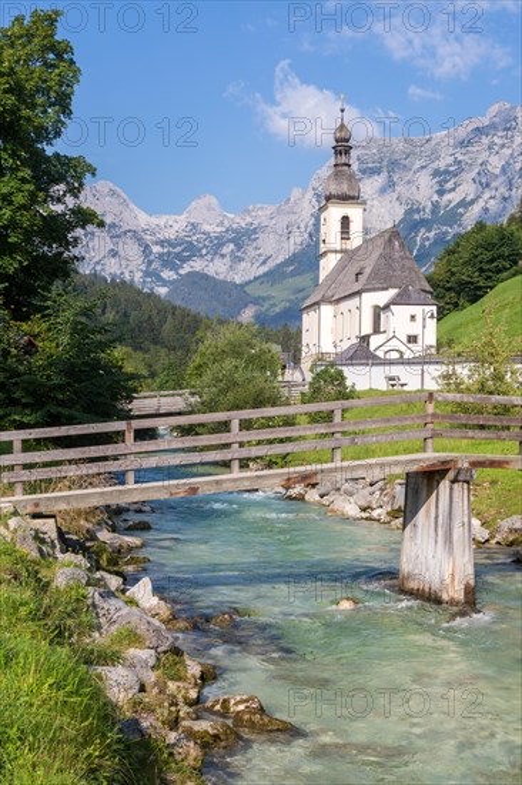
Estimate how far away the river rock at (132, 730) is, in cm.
710.4
